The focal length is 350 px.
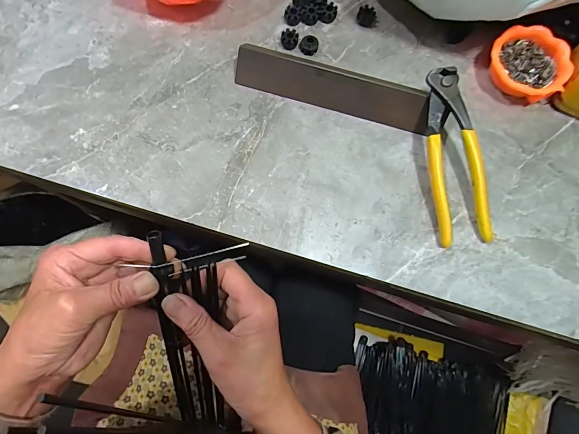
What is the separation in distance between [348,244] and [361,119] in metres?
0.134

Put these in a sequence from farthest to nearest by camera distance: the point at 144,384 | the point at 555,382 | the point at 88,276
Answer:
the point at 555,382 > the point at 144,384 > the point at 88,276

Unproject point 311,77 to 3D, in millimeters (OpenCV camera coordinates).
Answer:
(22, -144, 365)

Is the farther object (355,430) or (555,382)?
(555,382)

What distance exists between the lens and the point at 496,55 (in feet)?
1.256

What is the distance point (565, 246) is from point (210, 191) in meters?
0.350

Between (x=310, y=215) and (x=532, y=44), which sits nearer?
(x=310, y=215)

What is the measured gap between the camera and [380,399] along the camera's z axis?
984 millimetres

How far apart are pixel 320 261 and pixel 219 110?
18.6cm

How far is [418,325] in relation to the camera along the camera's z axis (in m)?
1.124

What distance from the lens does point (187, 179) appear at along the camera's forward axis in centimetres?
34.2

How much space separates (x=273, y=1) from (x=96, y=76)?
0.215 meters

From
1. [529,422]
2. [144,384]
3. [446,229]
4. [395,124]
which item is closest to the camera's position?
[446,229]

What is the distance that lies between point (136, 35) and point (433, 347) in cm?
112.0

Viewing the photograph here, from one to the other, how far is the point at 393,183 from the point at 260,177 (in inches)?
5.23

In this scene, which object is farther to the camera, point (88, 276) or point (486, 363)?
point (486, 363)

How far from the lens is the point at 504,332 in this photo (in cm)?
98.3

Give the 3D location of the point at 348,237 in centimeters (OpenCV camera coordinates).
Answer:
(5.5, 1.9, 34.1)

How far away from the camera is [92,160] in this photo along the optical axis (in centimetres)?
33.7

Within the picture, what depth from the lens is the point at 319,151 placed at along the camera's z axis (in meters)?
0.361

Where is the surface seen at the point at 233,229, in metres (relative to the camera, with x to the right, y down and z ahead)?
(-0.054, 0.012, 0.333)

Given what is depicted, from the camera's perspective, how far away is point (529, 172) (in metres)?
0.382

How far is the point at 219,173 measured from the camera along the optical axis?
34.5cm
